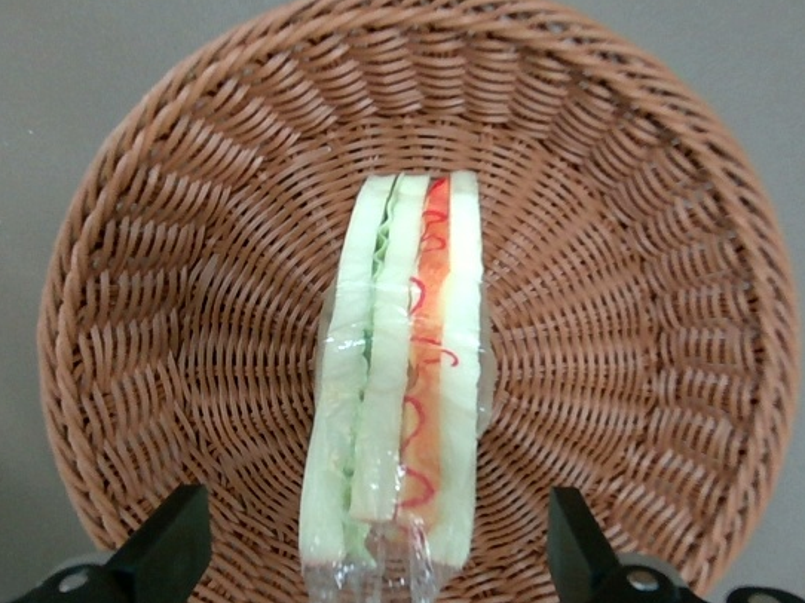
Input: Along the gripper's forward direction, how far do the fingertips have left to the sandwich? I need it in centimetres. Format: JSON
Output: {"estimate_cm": 1.4}
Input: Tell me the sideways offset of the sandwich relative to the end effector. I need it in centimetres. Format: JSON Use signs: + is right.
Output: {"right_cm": 0.4}
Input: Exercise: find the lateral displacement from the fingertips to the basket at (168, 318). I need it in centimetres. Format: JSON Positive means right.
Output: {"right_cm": -10.3}
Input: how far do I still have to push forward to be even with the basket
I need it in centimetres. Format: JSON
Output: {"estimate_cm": 10.3}
